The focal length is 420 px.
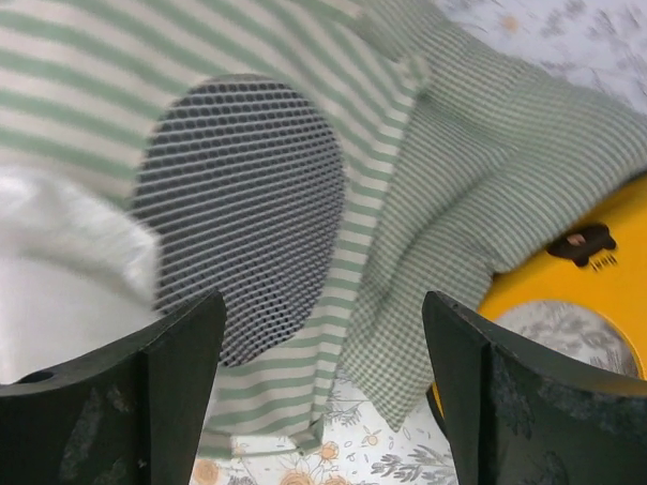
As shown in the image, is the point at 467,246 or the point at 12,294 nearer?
the point at 12,294

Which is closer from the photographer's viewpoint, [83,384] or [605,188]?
[83,384]

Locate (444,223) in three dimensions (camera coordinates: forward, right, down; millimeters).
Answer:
(377, 108, -17)

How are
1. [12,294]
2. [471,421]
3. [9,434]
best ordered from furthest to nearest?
[12,294], [471,421], [9,434]

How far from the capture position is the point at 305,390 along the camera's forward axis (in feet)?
1.163

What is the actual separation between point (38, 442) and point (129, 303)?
15.9 centimetres

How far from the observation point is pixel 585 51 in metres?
0.425

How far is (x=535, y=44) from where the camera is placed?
441mm

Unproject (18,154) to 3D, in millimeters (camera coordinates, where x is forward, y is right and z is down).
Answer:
(190, -139, -40)

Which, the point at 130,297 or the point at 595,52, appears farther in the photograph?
the point at 595,52

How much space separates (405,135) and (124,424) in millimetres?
366

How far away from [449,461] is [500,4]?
1.577ft

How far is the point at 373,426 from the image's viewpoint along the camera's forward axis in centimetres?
41.6

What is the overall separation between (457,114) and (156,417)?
0.405 metres

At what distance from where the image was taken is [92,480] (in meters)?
0.070

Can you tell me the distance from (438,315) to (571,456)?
0.071 metres

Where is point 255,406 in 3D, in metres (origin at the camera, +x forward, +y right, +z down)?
(0.303, -0.050, 0.120)

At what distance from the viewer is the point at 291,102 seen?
284 millimetres

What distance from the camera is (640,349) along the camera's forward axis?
1.080ft

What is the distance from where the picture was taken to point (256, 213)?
11.04 inches

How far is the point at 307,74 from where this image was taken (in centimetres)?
28.9

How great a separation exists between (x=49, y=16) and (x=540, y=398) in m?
0.237

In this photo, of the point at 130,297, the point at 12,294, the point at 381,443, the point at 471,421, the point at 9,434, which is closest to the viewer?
the point at 9,434
